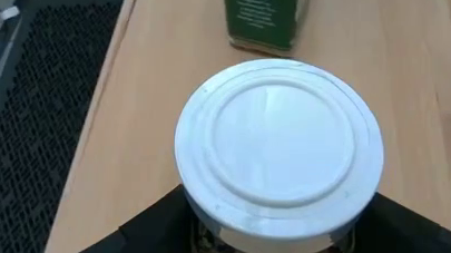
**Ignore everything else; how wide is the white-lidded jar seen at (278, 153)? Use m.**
0.045m

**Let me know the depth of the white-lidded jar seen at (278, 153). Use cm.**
7.7cm

